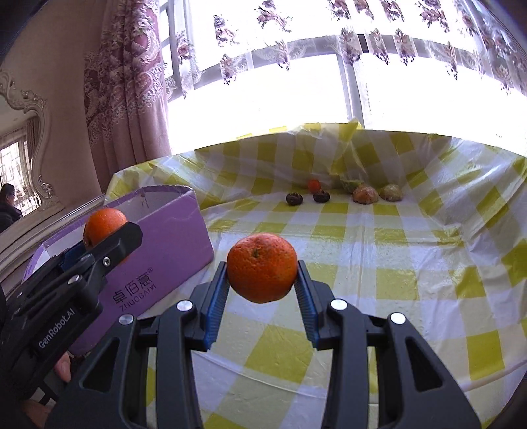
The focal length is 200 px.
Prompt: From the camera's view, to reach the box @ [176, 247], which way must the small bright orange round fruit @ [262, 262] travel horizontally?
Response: Left

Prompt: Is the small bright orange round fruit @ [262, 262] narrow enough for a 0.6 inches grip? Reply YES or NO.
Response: NO

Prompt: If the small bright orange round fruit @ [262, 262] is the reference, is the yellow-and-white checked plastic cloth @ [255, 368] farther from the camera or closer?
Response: Farther

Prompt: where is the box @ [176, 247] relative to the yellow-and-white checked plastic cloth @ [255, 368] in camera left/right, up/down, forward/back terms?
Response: Left 4.5 inches; up 3.8 inches; forward 4.5 inches

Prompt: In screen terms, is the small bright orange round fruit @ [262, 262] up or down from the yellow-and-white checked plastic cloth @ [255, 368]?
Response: Up

